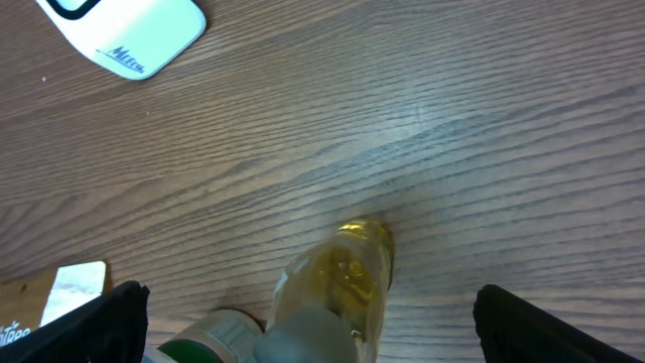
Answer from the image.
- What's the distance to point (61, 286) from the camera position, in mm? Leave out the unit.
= 282
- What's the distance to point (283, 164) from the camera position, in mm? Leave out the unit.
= 260
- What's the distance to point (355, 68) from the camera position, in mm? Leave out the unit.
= 248
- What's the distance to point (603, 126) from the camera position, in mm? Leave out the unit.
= 208
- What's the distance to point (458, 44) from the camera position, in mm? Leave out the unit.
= 230
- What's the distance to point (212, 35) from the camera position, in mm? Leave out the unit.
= 279
